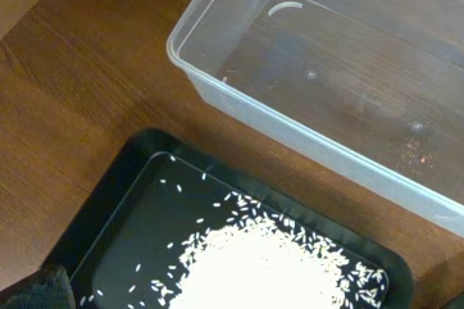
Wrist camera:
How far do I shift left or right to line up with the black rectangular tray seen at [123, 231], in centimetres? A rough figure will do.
Left 14 centimetres.
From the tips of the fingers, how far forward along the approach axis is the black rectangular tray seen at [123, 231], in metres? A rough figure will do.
About 0.23 metres.
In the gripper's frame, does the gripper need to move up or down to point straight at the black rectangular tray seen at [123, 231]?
Down.
